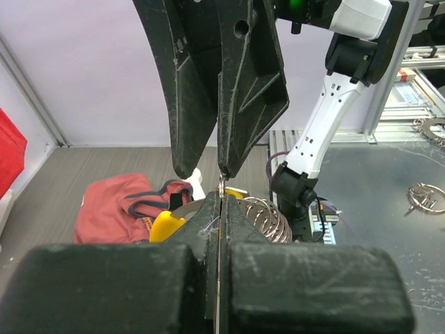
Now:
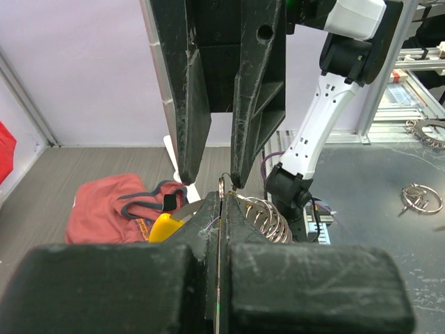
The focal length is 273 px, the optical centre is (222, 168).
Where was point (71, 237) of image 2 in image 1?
[80, 235]
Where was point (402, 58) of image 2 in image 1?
[410, 57]
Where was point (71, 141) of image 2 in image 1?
[79, 141]
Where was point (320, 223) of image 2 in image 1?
[326, 222]
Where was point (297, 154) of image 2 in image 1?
[302, 153]
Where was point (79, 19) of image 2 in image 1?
[87, 22]
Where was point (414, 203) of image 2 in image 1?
[420, 203]
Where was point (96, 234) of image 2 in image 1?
[104, 232]
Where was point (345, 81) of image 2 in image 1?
[351, 81]
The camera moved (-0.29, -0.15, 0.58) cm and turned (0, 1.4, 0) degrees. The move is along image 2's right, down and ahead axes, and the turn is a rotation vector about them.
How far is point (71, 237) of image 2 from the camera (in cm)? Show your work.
Match in image 1: (80, 235)
Lens distortion: small
Without the rotation = (80, 235) rotated by (0, -1.4, 0) degrees = (71, 236)
Parallax in y = 236 − 237 = -1 px, too small to triangulate
Estimated depth ≈ 59.9 cm
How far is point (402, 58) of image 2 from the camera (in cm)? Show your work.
Match in image 1: (410, 57)
Lens distortion: small
Without the rotation = (410, 57) rotated by (0, -1.4, 0) degrees = (400, 59)
Parallax in x = 400 − 402 = -2 px, too small to triangulate
Estimated depth ≈ 109.8 cm
